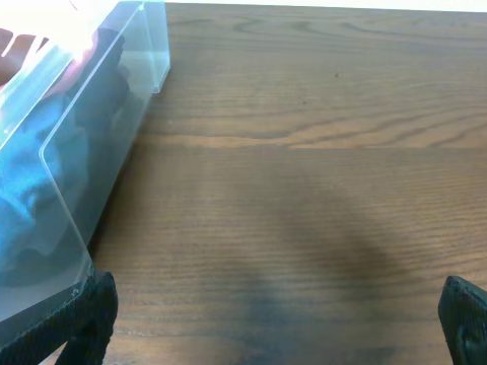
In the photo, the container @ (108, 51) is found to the left of the gripper.
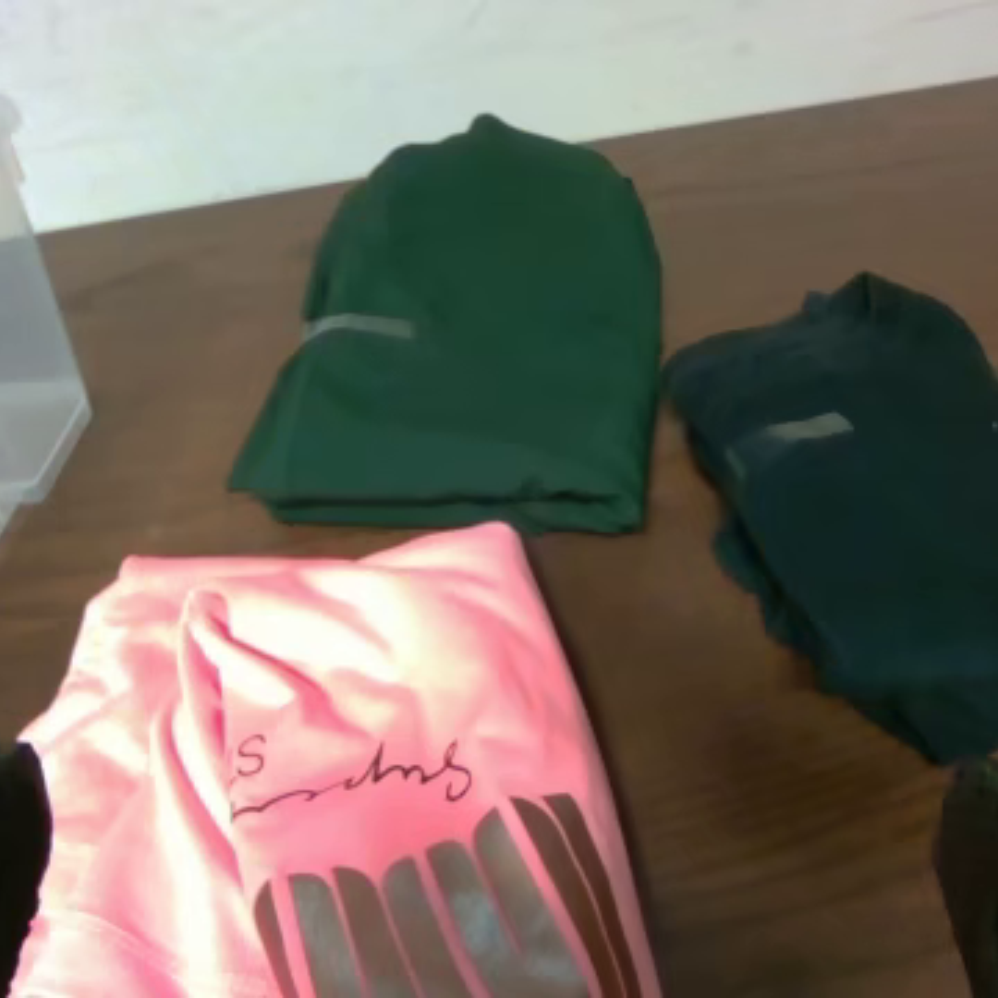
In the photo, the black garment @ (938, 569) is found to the right of the gripper.
